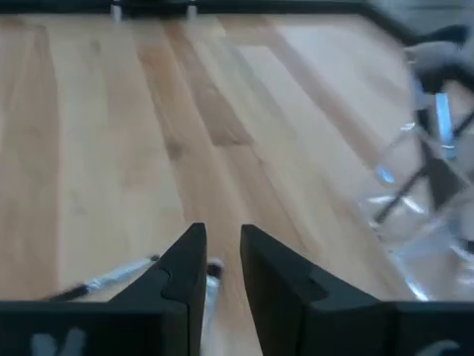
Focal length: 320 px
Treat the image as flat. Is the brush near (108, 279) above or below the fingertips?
The brush near (108, 279) appears below the fingertips in the image.

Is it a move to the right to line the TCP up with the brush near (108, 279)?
no

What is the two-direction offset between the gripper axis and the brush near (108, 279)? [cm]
You'd move 6.2 cm to the left and 7.0 cm down.

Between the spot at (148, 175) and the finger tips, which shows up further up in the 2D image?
The spot at (148, 175) is further up in the 2D image.

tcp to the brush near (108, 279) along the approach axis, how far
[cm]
It's 6.5 cm.

